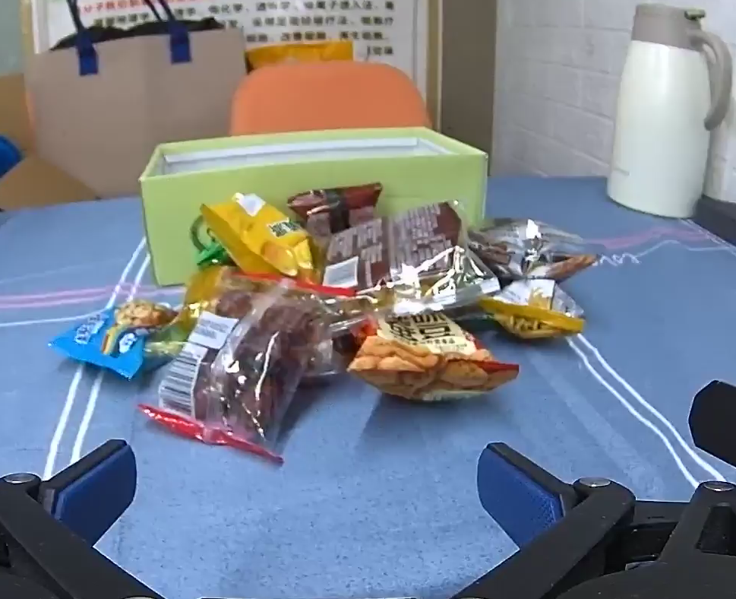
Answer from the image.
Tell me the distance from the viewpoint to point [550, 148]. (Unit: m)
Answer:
1.105 metres
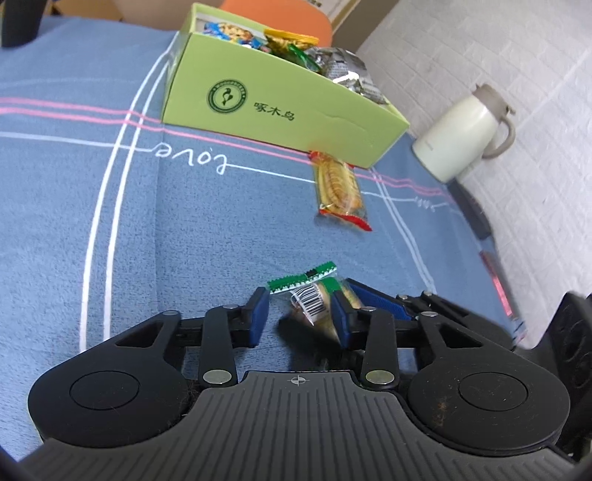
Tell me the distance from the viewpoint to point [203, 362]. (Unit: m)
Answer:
0.066 metres
